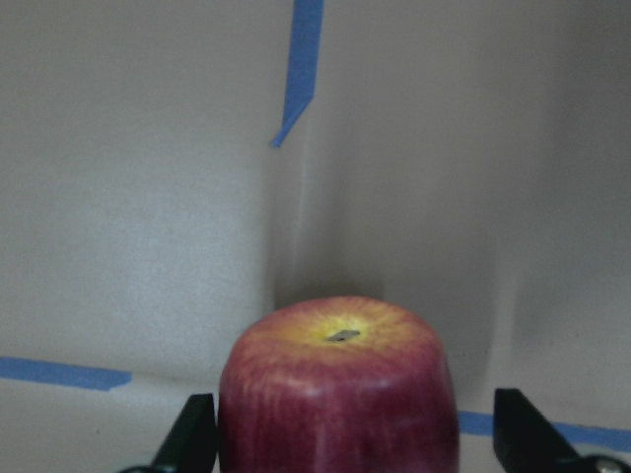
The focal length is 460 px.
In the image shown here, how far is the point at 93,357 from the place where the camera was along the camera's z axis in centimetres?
18.3

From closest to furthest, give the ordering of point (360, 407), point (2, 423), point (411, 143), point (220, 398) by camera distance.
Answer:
point (360, 407)
point (220, 398)
point (411, 143)
point (2, 423)

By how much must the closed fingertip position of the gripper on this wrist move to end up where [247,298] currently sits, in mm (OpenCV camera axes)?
(-38, -34, 15)

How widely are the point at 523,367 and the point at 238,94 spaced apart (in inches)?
5.78

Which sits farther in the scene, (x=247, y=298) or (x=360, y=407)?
(x=247, y=298)

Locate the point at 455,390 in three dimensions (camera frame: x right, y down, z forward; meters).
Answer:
(0.054, 0.060, 0.179)

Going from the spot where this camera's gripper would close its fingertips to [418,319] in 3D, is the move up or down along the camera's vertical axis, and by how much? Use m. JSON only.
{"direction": "up", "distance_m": 0.029}

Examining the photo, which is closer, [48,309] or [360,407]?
[360,407]

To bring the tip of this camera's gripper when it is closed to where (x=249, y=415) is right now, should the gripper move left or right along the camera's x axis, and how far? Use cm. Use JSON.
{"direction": "left", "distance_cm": 3.0}

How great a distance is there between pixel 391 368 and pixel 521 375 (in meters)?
0.080

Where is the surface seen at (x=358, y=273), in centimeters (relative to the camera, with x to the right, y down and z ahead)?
(1.5, 1.4, 17.1)

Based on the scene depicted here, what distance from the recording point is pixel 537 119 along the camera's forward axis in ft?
0.515

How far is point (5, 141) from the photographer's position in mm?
167

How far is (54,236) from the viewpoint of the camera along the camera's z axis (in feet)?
0.571

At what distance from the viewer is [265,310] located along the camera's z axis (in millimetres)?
176

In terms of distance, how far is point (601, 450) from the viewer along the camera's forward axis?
0.595 feet

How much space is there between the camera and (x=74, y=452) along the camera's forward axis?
0.633 feet

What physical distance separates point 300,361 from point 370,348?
0.067 ft

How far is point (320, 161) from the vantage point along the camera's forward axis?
0.536 ft

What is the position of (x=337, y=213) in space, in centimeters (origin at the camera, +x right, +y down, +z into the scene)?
(0.7, -0.8, 16.7)

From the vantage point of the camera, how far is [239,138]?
0.163 metres

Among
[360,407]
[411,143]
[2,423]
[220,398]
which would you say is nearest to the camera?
[360,407]

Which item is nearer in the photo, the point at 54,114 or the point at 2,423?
the point at 54,114

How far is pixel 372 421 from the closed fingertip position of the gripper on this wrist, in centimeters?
4.6

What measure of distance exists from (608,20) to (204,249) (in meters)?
0.159

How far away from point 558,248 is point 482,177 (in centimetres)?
3.9

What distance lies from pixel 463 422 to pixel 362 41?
148mm
